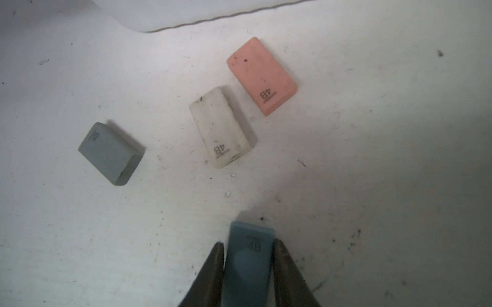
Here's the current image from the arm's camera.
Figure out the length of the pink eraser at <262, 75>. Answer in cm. 4.5 cm
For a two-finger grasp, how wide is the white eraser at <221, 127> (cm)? 2.4 cm
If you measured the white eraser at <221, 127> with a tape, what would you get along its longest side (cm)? 4.5 cm
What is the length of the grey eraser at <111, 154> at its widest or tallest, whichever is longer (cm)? 4.5 cm
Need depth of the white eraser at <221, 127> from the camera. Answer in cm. 10.7 cm
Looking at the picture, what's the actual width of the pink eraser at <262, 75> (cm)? 2.5 cm
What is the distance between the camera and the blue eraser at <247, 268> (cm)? 8.9 cm
